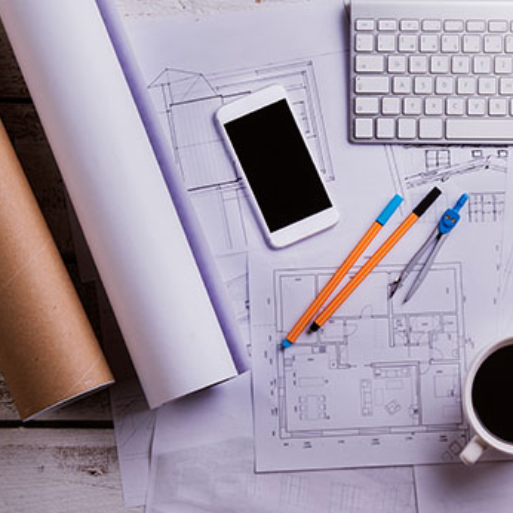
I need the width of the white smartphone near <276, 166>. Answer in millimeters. ~62mm
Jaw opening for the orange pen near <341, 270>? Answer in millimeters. ~8mm
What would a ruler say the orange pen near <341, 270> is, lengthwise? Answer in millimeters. ~168mm
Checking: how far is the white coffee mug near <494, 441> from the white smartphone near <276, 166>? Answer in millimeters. ~299mm
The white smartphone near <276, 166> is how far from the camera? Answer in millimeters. ~827mm
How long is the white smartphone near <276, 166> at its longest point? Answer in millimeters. ~133mm
